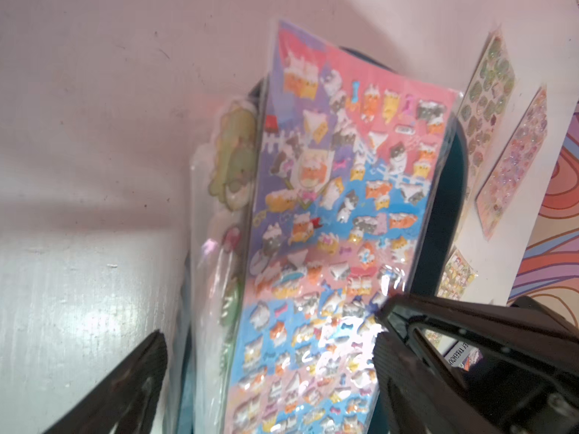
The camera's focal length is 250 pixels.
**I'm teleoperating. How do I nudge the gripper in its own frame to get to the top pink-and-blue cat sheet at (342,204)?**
0.035 m to the right / 0.037 m up / 0.042 m forward

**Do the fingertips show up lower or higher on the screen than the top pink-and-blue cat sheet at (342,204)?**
Lower

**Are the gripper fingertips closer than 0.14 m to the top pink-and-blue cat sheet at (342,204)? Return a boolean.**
True

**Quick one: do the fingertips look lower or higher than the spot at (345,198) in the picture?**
Lower

